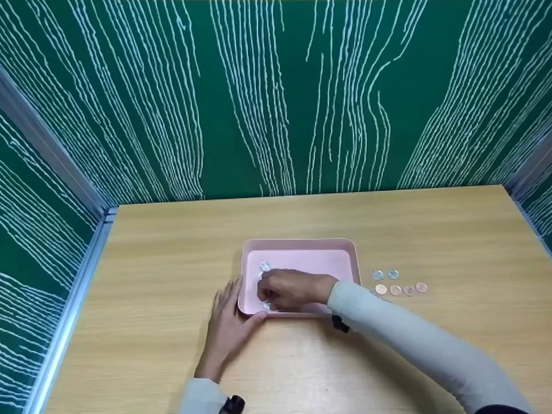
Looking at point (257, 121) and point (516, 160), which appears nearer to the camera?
point (257, 121)

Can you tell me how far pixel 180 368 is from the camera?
1.994ft

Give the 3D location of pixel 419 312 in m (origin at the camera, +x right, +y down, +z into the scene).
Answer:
(0.313, 0.230, 0.672)

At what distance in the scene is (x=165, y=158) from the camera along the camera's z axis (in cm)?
76.7

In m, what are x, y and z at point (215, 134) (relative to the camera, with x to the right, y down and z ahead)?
(-0.142, -0.169, 0.711)

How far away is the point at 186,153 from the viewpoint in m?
0.758

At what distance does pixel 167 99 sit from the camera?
636 mm

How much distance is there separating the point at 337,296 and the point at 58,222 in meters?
0.698

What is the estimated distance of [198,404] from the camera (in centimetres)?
51.7

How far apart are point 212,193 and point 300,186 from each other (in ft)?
0.842

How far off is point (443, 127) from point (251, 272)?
0.565 meters

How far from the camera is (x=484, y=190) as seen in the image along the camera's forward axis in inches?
33.94

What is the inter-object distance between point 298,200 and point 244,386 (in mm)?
482

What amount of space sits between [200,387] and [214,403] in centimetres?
3.6

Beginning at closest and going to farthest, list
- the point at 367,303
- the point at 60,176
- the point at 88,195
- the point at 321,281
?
the point at 367,303 < the point at 321,281 < the point at 60,176 < the point at 88,195

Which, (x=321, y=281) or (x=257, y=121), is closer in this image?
(x=321, y=281)

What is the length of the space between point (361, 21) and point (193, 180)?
0.545 metres

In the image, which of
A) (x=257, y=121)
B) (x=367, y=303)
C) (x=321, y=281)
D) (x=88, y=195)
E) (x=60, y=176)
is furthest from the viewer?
(x=88, y=195)

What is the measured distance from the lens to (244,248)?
2.477 feet

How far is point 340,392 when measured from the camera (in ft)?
1.879

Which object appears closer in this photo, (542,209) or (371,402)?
(371,402)

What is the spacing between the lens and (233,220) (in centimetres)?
83.0

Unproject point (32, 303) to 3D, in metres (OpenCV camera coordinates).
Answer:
(-0.541, 0.213, 0.653)
